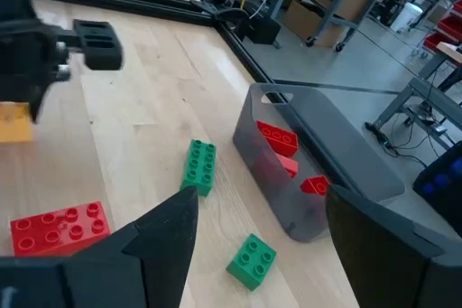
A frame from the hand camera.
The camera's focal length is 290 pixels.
The TCP reaches the red block at (53,234) after a tool-frame translation of 14.5 centimetres left, 8.2 centimetres down and 8.5 centimetres forward.
The along-axis distance from the fingertips to the green block at (250,266) works out to 11.2 centimetres.
